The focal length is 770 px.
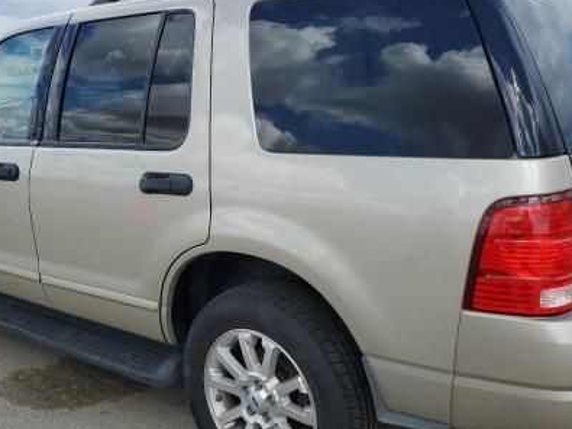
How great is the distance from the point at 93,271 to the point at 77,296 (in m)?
0.21

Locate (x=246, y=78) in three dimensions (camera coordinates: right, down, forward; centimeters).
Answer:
(-14, -49, 279)

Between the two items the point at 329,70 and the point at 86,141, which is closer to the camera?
the point at 329,70

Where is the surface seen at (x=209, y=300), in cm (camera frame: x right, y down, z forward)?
(-32, 35, 314)

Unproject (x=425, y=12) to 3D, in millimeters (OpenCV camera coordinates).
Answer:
(430, -626, 2403)

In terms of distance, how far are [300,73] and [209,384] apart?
124cm

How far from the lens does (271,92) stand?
2.73 meters

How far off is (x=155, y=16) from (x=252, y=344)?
1.39 m

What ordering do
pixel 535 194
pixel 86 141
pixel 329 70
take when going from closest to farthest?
1. pixel 535 194
2. pixel 329 70
3. pixel 86 141

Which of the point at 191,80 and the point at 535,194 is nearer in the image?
the point at 535,194

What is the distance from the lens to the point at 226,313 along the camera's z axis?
2.79 meters

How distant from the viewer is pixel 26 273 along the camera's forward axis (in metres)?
3.68

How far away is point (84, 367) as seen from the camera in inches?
162

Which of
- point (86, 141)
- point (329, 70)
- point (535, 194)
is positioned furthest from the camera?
point (86, 141)

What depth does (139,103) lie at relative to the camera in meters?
3.13

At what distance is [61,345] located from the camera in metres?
3.51

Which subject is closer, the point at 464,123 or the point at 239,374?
the point at 464,123

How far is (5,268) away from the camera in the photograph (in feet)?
12.5

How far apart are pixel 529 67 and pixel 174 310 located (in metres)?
1.68

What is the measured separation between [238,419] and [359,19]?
1560mm

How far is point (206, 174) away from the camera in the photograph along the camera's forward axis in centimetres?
282

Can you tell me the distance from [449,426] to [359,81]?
1.15m

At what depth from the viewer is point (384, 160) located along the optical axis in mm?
2402
